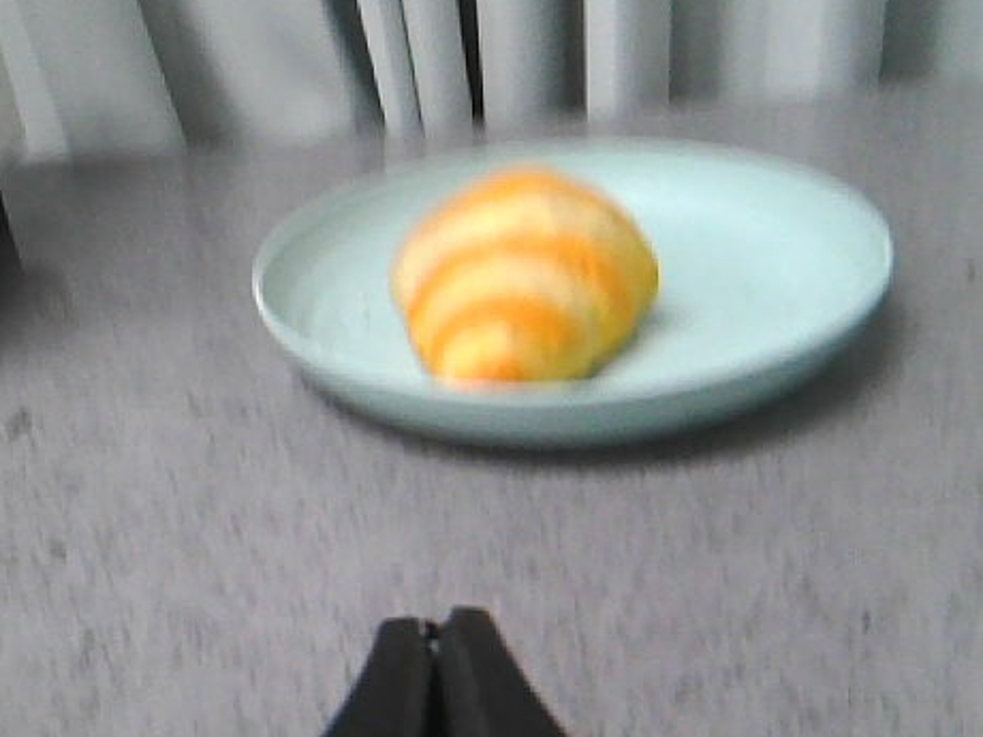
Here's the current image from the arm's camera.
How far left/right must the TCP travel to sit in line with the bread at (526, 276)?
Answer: 2.4 centimetres to the right.
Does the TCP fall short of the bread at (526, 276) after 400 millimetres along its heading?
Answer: No.
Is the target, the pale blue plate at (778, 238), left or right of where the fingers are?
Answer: Right.
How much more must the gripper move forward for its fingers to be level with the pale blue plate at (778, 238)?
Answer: 26.4 centimetres.
